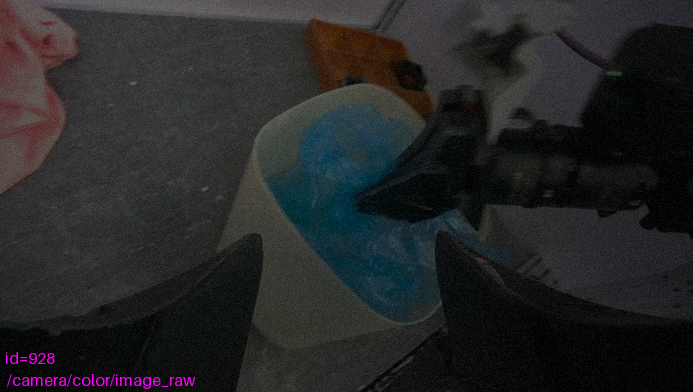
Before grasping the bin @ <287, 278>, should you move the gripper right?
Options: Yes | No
No
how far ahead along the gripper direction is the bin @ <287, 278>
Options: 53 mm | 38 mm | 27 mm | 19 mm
53 mm
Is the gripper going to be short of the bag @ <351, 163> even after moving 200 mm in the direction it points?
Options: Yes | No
No
